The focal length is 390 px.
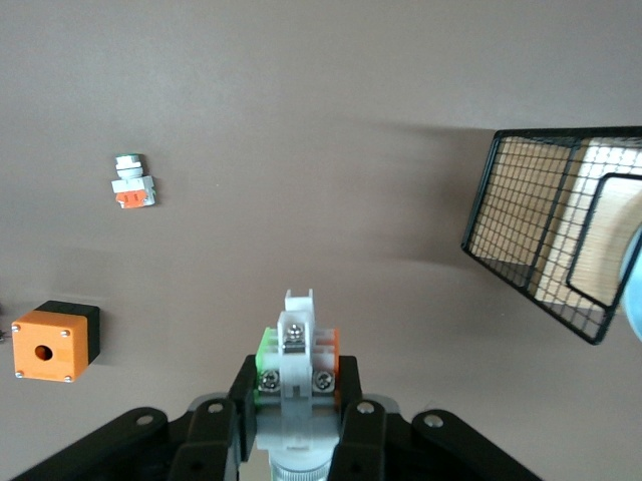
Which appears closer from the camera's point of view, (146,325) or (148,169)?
(148,169)

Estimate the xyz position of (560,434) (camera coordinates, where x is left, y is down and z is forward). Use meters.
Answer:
(-0.370, 0.297, 0.603)

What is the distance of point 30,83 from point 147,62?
5.48 inches

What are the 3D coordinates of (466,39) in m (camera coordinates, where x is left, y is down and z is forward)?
(-0.166, -0.238, 0.447)

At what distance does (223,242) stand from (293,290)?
4.44 inches

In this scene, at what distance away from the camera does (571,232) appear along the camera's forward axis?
13.13 inches

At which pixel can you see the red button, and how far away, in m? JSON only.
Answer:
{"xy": [293, 373], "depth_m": 0.132}

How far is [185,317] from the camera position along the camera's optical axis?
533mm

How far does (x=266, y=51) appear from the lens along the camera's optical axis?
446 mm

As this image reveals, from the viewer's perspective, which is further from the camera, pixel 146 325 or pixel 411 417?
pixel 411 417

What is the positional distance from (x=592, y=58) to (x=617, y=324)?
0.36 m

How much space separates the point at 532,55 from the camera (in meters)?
0.45

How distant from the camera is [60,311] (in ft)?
1.65

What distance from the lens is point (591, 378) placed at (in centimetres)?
57.6

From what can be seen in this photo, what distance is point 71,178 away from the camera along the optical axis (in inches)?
18.82

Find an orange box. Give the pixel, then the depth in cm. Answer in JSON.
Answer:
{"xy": [52, 342], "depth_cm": 46.9}

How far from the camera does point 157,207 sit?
491 mm

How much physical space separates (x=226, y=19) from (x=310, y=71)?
109mm

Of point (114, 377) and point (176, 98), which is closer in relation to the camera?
point (176, 98)
